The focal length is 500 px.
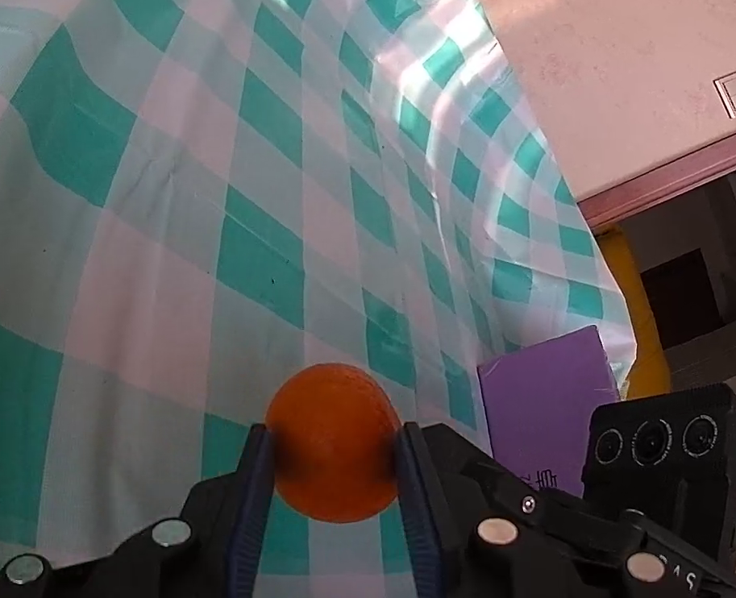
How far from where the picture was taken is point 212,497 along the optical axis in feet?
0.282

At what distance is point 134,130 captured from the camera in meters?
0.182

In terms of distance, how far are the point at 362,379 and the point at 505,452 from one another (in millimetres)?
325

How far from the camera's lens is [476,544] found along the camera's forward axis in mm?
73

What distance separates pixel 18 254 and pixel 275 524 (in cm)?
13.2

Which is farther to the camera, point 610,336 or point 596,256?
point 596,256

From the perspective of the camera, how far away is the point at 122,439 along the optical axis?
0.432 ft

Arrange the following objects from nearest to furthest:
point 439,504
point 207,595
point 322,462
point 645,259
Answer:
point 207,595
point 439,504
point 322,462
point 645,259

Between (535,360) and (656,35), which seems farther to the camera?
(656,35)

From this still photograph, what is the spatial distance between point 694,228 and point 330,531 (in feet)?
17.725

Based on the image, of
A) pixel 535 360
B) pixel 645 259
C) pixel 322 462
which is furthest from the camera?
pixel 645 259

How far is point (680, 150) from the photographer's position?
33.96 inches

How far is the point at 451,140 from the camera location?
63.8 cm

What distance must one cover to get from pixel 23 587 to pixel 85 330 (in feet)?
0.312

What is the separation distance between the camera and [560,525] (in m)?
0.130

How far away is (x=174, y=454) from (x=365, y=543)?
0.115 meters

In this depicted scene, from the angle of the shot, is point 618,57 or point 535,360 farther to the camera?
point 618,57

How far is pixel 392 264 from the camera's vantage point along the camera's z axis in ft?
1.221

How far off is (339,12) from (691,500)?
538mm

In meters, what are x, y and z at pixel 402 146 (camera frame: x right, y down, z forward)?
(0.040, -0.170, 0.536)

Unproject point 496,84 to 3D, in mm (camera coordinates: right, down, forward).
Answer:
(187, -307, 648)

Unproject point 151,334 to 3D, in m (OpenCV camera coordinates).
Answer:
(-0.073, 0.012, 0.157)

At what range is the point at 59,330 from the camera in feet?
0.412
